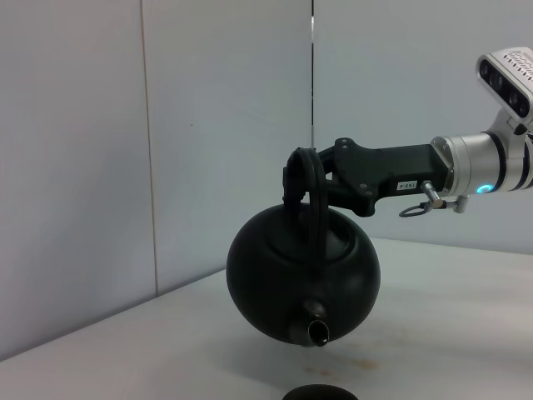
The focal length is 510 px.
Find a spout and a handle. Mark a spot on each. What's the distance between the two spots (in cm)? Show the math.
Spout: at (316, 333), depth ≈ 35.1 cm
Handle: at (316, 217), depth ≈ 36.7 cm
Difference across the image ≈ 8.0 cm
Depth difference = 36.7 − 35.1 = 1.6 cm
Straight-line distance = √(difference across the image² + depth difference²) = √(8.0² + 1.6²) = 8.2 cm
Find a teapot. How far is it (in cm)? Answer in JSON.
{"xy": [303, 272], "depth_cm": 36.8}
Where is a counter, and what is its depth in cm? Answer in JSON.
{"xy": [450, 333], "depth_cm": 50.1}
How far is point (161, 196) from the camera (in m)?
0.64
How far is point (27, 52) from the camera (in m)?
0.48
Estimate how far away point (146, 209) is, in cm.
62.0
